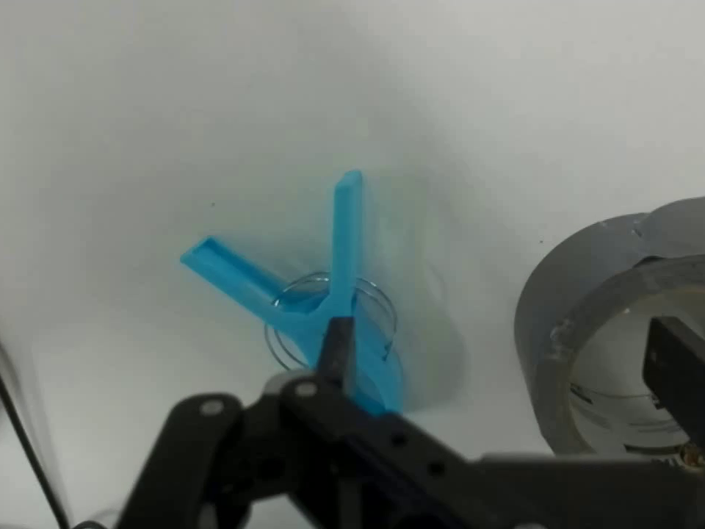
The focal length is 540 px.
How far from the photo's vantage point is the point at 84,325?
26.7cm

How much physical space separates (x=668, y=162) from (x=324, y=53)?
0.14m

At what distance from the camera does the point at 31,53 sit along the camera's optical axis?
22.3 cm

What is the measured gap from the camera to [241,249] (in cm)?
24.1

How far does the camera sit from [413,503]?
0.260ft

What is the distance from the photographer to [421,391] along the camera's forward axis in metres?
0.26

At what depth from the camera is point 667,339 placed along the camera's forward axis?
0.458 feet

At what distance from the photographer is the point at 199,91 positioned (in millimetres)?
217

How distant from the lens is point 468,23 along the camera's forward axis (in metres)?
0.19

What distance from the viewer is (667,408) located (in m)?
0.14

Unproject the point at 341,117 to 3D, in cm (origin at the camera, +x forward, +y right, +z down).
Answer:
(21.3, -0.4, -5.8)

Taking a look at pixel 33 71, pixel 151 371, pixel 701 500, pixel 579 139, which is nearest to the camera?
pixel 701 500

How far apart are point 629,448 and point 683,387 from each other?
11.0 centimetres

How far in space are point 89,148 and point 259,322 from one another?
10.2cm

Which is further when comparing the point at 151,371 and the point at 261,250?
the point at 151,371

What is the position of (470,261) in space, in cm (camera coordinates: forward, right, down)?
(22.8, 5.1, -0.1)

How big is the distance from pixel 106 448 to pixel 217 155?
17.4 centimetres

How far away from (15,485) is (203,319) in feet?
0.53

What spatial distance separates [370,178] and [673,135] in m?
0.12

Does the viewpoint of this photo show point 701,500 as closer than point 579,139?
Yes

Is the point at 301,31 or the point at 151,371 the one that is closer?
the point at 301,31

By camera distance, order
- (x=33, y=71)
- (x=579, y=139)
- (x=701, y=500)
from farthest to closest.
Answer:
(x=33, y=71)
(x=579, y=139)
(x=701, y=500)

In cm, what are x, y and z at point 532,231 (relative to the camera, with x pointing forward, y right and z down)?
(21.9, 7.5, -1.4)
